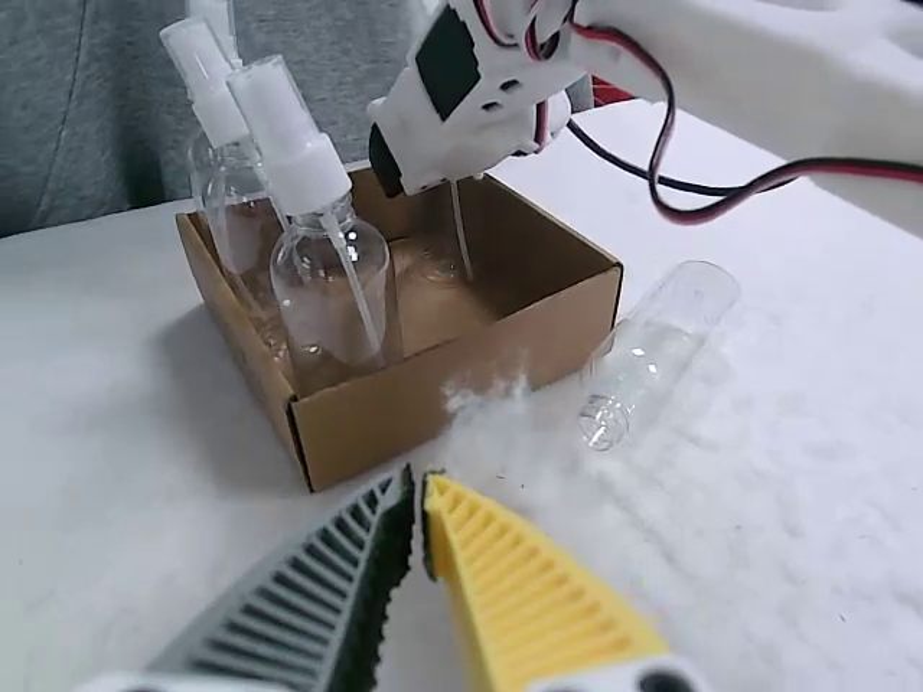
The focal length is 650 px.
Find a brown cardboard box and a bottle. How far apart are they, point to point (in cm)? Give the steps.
Brown cardboard box: pixel (537, 310), depth ≈ 26.1 cm
Bottle: pixel (332, 267), depth ≈ 20.8 cm
Gap across the image ≈ 7.2 cm
Depth gap = 26.1 - 20.8 = 5.3 cm
Straight-line distance = √(gap across the image² + depth gap²) = √(7.2² + 5.3²) = 8.9 cm
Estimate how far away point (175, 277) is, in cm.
37.3
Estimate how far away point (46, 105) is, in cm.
37.0
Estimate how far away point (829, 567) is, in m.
0.226
